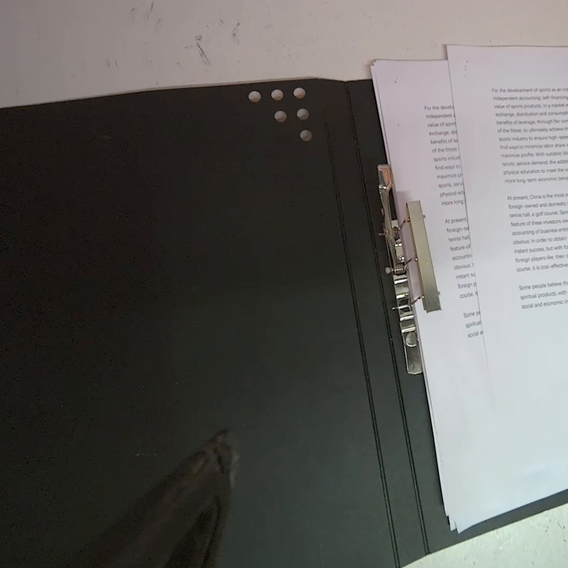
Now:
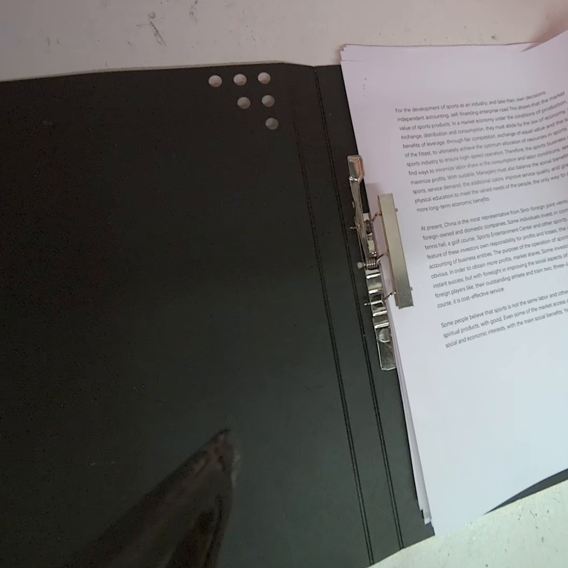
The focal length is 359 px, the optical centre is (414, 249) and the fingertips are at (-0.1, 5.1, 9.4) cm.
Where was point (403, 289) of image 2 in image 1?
[430, 293]
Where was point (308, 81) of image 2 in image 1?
[340, 95]
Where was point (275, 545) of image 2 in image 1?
[304, 544]
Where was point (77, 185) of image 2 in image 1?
[127, 196]
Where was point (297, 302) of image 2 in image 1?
[327, 306]
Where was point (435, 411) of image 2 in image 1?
[461, 415]
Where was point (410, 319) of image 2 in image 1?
[437, 322]
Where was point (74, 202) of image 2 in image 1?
[123, 212]
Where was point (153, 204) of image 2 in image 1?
[195, 213]
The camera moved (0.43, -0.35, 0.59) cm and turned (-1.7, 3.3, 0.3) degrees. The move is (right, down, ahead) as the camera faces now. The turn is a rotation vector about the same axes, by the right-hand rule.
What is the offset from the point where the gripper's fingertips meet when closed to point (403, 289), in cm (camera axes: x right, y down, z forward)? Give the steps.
Match in image 1: (430, 293)
Lens distortion: small
Without the rotation = (430, 293) rotated by (1.7, -3.3, -0.3) degrees = (409, 282)
Shift in y = 282 - 289 = -7 px, too small to triangulate
Depth by eye ≈ 22.9 cm
Right of the camera ≈ -0.7 cm
Down from the camera ≈ 2.4 cm
Offset = (right, down, depth) - fingertips = (-0.7, 2.4, 22.9) - (-0.1, 5.1, 9.4) = (-0.6, -2.7, 13.5) cm
Between the fingers? no
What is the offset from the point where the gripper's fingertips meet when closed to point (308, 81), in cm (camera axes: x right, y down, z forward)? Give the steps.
Match in image 1: (340, 95)
Lens distortion: small
Without the rotation = (340, 95) rotated by (1.7, -3.3, -0.3) degrees = (316, 80)
Shift in x = 316 - 308 = 8 px, too small to triangulate
Depth by eye ≈ 25.1 cm
Right of the camera ≈ -7.4 cm
Down from the camera ≈ -11.0 cm
Offset = (right, down, depth) - fingertips = (-7.4, -11.0, 25.1) - (-0.1, 5.1, 9.4) = (-7.3, -16.1, 15.7) cm
Between the fingers? no
